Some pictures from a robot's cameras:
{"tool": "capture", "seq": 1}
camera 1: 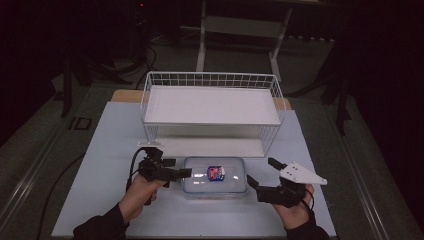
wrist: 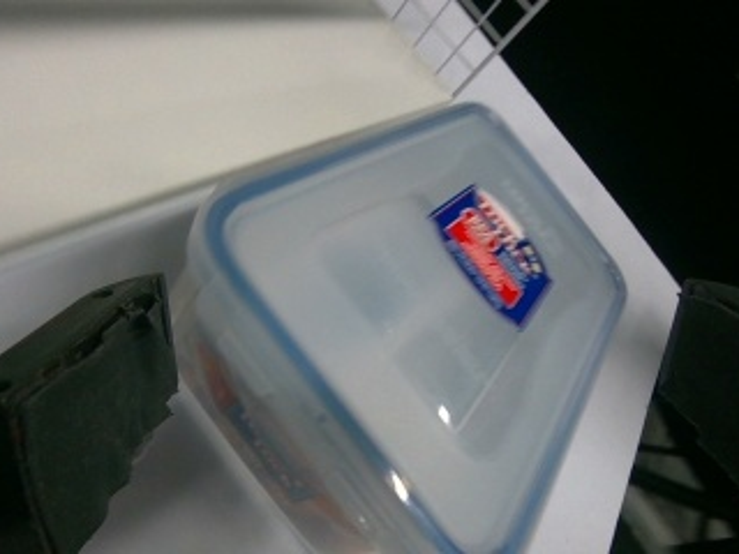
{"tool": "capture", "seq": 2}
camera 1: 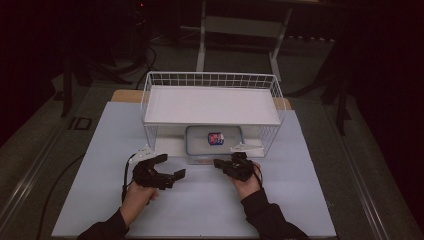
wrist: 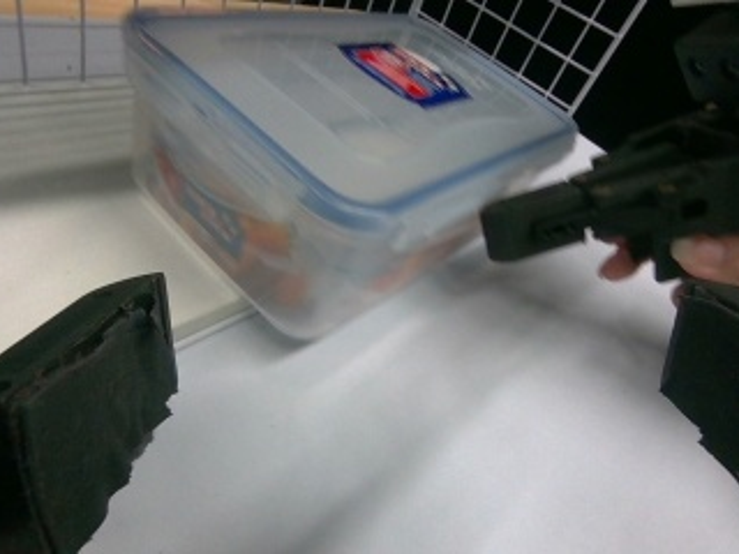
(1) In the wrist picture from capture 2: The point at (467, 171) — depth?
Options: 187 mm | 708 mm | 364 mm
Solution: 187 mm
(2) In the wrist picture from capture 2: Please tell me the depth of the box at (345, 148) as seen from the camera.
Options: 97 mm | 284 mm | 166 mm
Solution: 166 mm
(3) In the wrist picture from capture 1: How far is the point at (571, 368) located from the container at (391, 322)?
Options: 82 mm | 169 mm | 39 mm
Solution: 82 mm
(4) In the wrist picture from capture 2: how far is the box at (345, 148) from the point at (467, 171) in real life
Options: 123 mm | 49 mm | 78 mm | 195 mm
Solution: 49 mm
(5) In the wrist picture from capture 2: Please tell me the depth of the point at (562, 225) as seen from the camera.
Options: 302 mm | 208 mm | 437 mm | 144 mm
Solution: 208 mm
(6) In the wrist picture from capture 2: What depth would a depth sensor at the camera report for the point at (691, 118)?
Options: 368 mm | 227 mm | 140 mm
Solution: 227 mm
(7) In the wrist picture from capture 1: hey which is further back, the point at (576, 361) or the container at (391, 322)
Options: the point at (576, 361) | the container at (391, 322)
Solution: the point at (576, 361)
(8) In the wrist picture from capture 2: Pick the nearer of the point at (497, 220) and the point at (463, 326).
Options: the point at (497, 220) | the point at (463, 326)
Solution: the point at (497, 220)
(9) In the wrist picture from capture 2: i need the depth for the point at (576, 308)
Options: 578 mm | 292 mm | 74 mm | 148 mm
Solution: 292 mm
